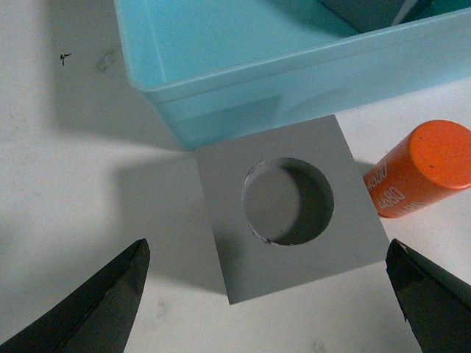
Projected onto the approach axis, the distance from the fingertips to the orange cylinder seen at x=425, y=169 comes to 2.8 in.
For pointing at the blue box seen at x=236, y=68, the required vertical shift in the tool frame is up.
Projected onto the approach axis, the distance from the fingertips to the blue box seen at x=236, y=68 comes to 3.7 in.
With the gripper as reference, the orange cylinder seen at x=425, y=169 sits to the right.
